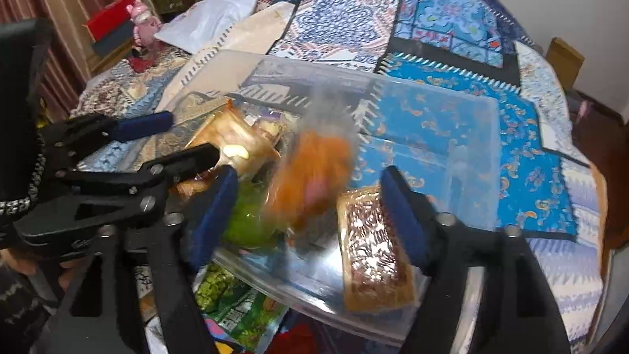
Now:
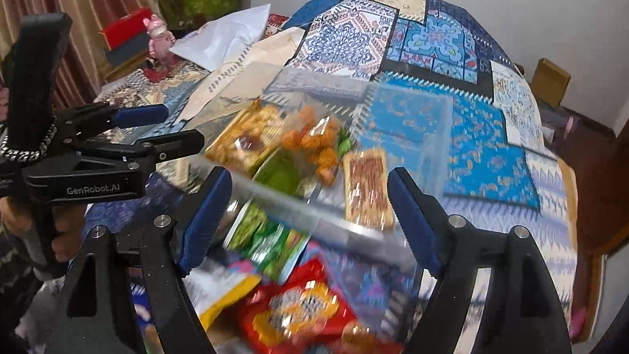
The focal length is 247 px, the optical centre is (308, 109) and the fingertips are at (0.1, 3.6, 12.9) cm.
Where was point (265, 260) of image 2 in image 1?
[237, 329]
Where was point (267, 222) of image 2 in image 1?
[235, 284]
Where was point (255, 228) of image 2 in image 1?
[220, 291]
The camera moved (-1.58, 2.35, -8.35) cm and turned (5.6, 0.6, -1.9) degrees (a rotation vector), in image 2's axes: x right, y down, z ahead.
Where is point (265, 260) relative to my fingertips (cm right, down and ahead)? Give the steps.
Match in image 1: (237, 329)
Lens distortion: too large to triangulate
Estimated depth ~ 17.6 cm
Right of the camera ~ -3.6 cm
Down from the camera ~ 12.6 cm
From the fingertips = (right, down, depth) - fingertips = (-3.6, 12.6, 17.6) - (0.1, 3.6, 12.9) = (-3.7, 9.0, 4.7) cm
Between the fingers? no
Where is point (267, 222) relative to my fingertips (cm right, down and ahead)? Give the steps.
Match in image 1: (235, 284)
Lens distortion: too large to triangulate
Estimated depth ~ 20.1 cm
Right of the camera ~ -3.6 cm
Down from the camera ~ 10.1 cm
From the fingertips = (right, down, depth) - fingertips = (-3.6, 10.1, 20.1) - (0.1, 3.6, 12.9) = (-3.7, 6.5, 7.2) cm
Between the fingers? no
